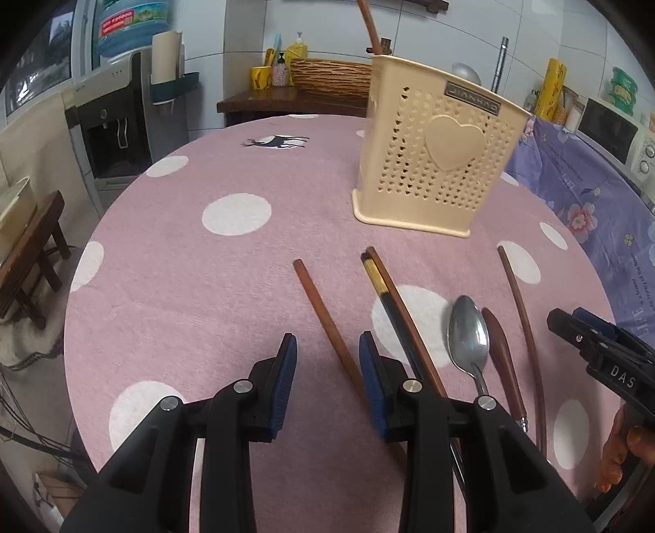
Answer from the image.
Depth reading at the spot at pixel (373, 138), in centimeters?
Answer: 17.8 centimetres
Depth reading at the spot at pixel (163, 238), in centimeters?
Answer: 19.8 centimetres
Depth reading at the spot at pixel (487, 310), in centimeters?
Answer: 17.0 centimetres
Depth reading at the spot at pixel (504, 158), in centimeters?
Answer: 16.9 centimetres
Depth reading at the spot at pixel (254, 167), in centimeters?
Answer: 29.7 centimetres
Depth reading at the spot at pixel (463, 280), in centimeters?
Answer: 20.3 centimetres
